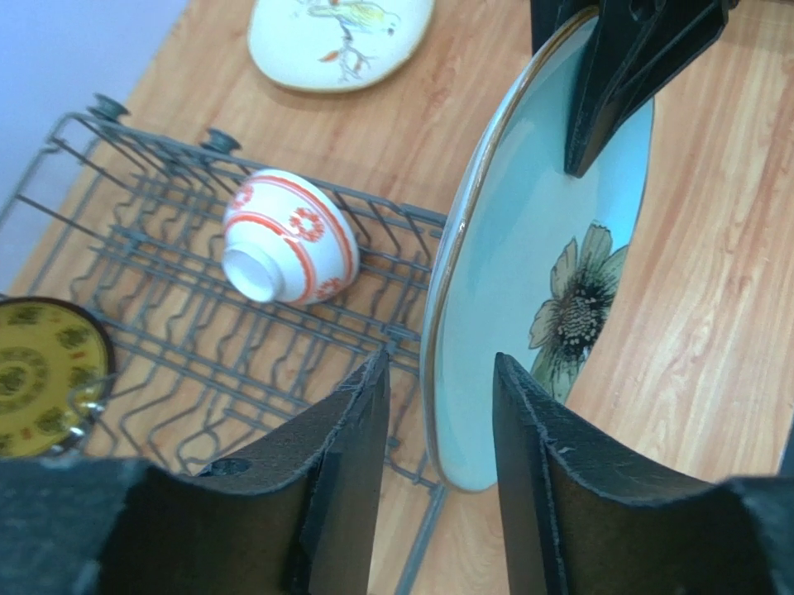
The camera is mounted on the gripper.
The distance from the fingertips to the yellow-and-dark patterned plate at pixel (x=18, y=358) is 44 cm.
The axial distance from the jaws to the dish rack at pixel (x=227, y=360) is 18 cm.
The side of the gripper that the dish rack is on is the left.
